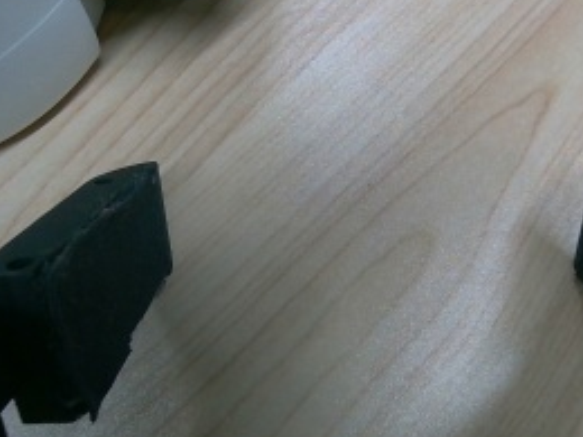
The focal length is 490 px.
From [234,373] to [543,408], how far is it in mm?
59

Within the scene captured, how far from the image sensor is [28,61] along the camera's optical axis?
4.10 inches

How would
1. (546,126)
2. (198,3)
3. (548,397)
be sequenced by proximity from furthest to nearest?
1. (198,3)
2. (546,126)
3. (548,397)

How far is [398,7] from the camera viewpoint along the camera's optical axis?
0.126 metres

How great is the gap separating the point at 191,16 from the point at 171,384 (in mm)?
92

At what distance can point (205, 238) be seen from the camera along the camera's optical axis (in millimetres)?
107

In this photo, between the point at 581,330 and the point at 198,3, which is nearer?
the point at 581,330

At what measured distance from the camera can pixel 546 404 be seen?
8.9cm

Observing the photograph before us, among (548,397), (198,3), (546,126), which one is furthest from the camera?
(198,3)

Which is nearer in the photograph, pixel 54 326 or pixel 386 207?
pixel 54 326

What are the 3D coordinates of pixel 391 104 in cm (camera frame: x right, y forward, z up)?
(2.4, 11.6, 2.8)

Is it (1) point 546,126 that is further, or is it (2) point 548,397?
(1) point 546,126

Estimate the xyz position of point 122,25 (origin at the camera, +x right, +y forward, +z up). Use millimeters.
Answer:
(-44, 131, 51)

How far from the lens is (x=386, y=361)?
94 millimetres

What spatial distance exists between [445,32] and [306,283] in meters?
0.075

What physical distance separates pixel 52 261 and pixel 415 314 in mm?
65

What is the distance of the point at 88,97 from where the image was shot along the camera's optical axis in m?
0.123

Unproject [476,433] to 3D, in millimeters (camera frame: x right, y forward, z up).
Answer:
(34, 88, -40)

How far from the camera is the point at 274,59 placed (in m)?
0.123

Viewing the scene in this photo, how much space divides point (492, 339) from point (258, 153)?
6.4 centimetres

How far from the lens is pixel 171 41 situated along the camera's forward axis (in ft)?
0.418

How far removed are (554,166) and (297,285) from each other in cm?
6.5

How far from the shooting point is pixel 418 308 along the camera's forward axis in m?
0.097
